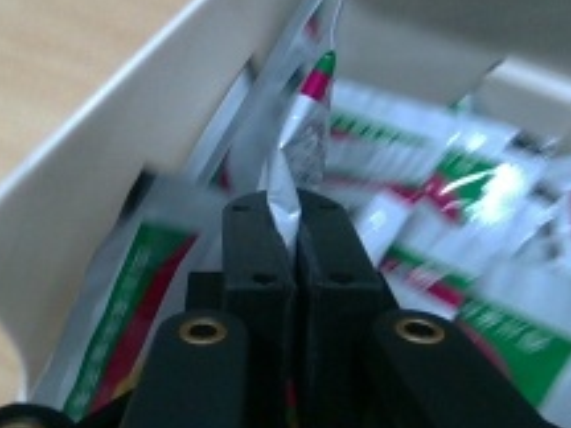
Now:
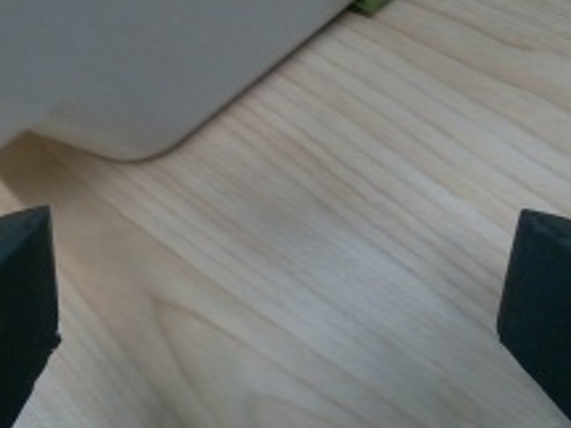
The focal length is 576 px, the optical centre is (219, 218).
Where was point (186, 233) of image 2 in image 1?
out of view
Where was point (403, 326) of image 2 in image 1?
out of view
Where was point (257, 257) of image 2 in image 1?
out of view
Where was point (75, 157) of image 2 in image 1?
out of view
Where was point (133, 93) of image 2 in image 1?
out of view
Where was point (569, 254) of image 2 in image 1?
on the gripper
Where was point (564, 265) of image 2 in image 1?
on the gripper
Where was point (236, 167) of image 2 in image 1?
out of view
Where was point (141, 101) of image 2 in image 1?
out of view
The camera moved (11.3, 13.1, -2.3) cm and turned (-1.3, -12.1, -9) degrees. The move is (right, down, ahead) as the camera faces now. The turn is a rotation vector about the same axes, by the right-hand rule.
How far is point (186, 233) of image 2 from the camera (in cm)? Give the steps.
Same point in image 1: out of view, so can't triangulate
Depth ≈ 14.2 cm
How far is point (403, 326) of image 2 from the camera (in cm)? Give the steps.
Same point in image 1: out of view, so can't triangulate
Depth ≈ 12.4 cm
